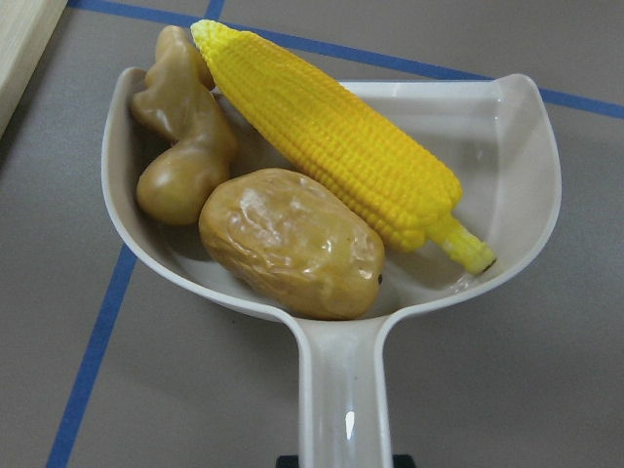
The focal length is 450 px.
the spot at [14, 109] depth: 27.7 centimeters
camera-to-spot at [442, 409] distance: 23.5 centimeters
the spot at [119, 440] depth from viewpoint: 22.7 centimeters
the spot at [280, 413] distance from viewpoint: 23.2 centimeters
depth reading for the spot at [604, 426]: 23.5 centimeters
distance the spot at [280, 413] to the spot at [468, 418]: 9.7 centimeters
est. distance the spot at [481, 175] to the spot at [442, 409]: 13.2 centimeters
depth at the spot at [481, 175]: 26.1 centimeters
